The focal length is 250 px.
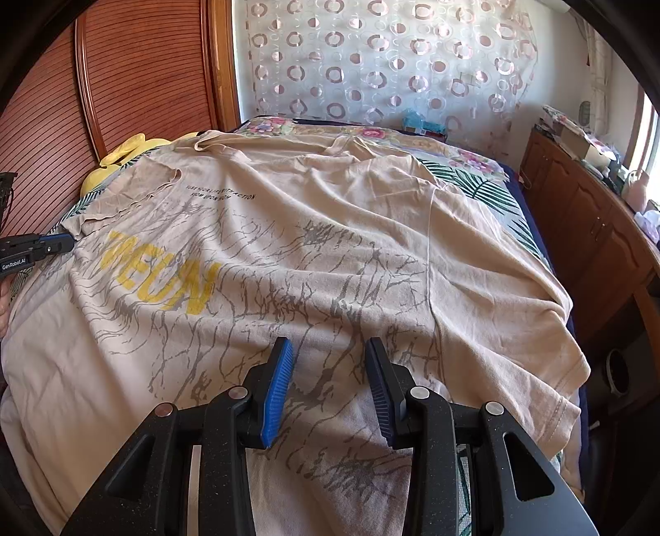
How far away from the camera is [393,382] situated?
0.261 feet

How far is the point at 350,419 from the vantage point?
96mm

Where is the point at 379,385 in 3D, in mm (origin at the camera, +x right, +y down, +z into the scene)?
(18, 37, 83)

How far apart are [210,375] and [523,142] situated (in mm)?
2276

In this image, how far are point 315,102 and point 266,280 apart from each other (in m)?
2.102

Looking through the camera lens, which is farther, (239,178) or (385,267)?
(239,178)

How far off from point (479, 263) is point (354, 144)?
19.3 centimetres

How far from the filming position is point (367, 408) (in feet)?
0.323

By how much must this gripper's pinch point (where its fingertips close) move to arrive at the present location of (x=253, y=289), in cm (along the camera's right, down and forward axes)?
(-4.3, -3.2, 1.1)

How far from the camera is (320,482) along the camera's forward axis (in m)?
0.079

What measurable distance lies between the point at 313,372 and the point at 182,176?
0.923ft

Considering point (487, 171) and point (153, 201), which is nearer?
point (153, 201)

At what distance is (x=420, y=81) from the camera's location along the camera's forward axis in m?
1.338

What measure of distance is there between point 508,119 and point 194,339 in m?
2.190

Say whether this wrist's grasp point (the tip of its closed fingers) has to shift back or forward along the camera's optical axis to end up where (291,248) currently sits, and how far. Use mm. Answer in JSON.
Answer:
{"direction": "forward", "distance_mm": 33}

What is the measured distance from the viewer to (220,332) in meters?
0.124

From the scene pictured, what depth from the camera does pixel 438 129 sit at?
1.464 metres

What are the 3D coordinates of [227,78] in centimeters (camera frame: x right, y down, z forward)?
(-82.1, -165.2, 146.8)

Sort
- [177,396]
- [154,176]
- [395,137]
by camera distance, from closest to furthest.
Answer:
1. [177,396]
2. [154,176]
3. [395,137]

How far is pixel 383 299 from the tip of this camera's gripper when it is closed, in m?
0.038

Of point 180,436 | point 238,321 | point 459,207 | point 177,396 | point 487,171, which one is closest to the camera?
point 180,436

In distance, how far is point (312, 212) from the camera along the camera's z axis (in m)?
0.181

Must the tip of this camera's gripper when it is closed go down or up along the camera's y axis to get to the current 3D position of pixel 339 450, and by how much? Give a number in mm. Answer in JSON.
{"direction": "down", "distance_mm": 33}

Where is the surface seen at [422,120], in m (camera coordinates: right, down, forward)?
(0.690, -1.171, 1.492)

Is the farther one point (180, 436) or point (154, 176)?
point (154, 176)

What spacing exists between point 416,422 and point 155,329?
0.470ft

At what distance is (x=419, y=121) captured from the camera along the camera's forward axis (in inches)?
58.22
